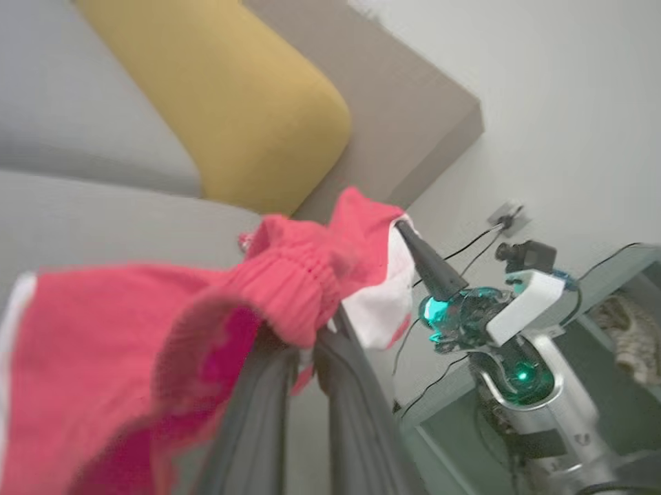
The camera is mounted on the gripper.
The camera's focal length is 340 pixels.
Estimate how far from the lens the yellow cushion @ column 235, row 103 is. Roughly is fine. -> 75 cm.
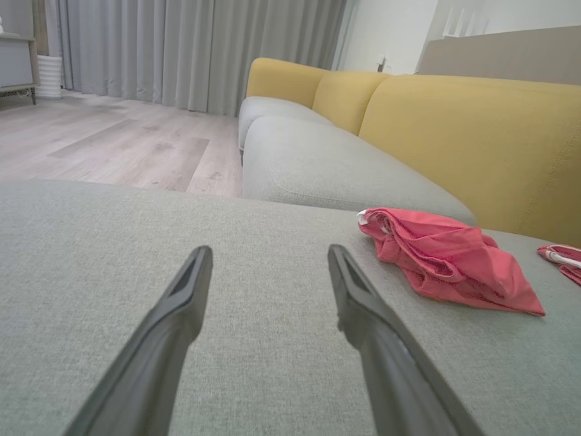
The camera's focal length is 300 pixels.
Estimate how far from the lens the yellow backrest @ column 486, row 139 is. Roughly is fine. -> 84 cm.
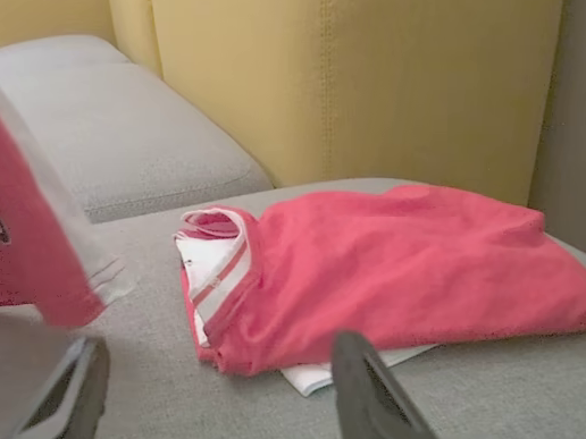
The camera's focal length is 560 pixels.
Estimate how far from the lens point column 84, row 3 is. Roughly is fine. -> 254 cm.
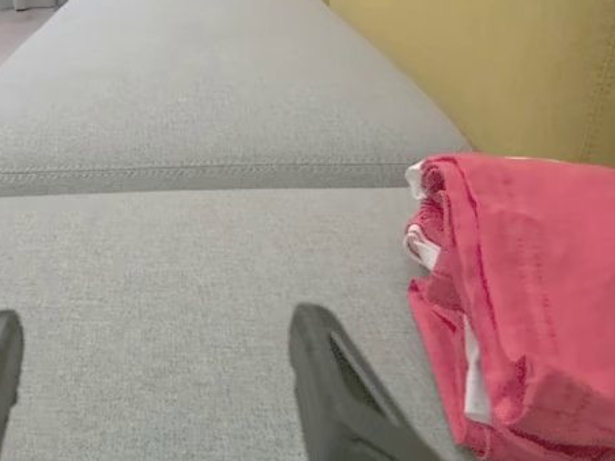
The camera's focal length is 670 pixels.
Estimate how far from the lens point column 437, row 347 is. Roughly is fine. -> 27 cm.
